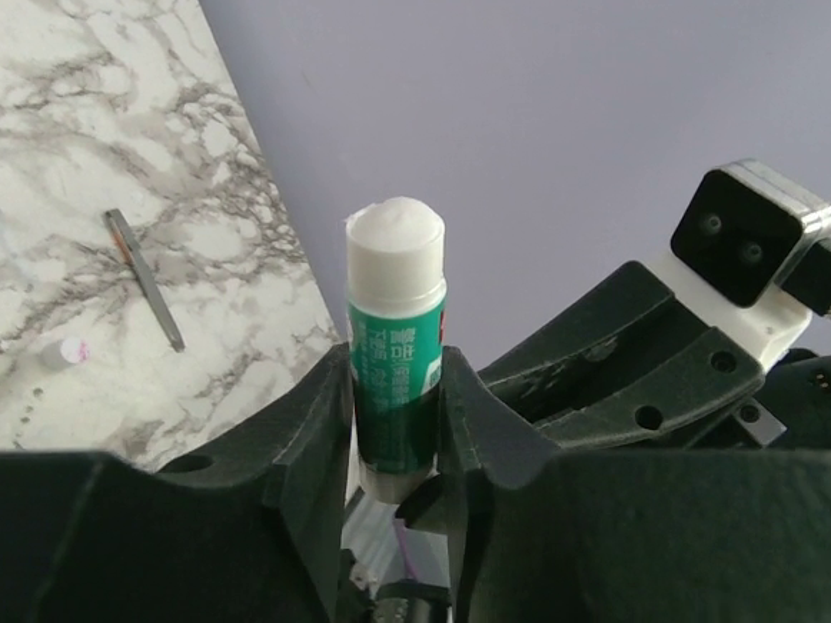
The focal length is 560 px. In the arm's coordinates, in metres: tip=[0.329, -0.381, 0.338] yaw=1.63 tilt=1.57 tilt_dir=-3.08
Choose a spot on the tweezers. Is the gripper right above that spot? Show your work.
Tweezers: at (123, 236)
Where the gripper would land: left of the image
Error right in the image ≈ 0.063 m
Error up in the image ≈ 0.246 m
Image right, in the arm's axes = (cos(yaw), sin(yaw)) = (cos(1.63), sin(1.63)) = (-0.059, 0.998)
Image up, in the arm's axes = (-sin(yaw), cos(yaw)) = (-0.998, -0.059)
Move = error right · image right + error up · image up = 0.063 · (-0.059, 0.998) + 0.246 · (-0.998, -0.059) = (-0.249, 0.048) m
Goal = tip + move = (0.329, -0.381) + (-0.249, 0.048) = (0.080, -0.333) m
Distance to move = √((-0.249)² + 0.048²) = 0.254 m
Lined up (within 0.02 m)? 0.254 ≥ 0.02, so no
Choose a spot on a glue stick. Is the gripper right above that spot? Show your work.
Glue stick: at (396, 286)
Where the gripper would land: left of the image
Error right in the image ≈ -0.041 m, ignoring height (the point only appears right of the landing spot because of the viewpoint)
Error up in the image ≈ -0.015 m
Image right, in the arm's axes = (cos(yaw), sin(yaw)) = (cos(1.63), sin(1.63)) = (-0.059, 0.998)
Image up, in the arm's axes = (-sin(yaw), cos(yaw)) = (-0.998, -0.059)
Move = error right · image right + error up · image up = -0.041 · (-0.059, 0.998) + (-0.015) · (-0.998, -0.059) = (0.017, -0.040) m
Goal = tip + move = (0.329, -0.381) + (0.017, -0.040) = (0.346, -0.421) m
Distance to move = √(0.017² + (-0.040)²) = 0.043 m
Lined up (within 0.02 m)? 0.043 ≥ 0.02, so no
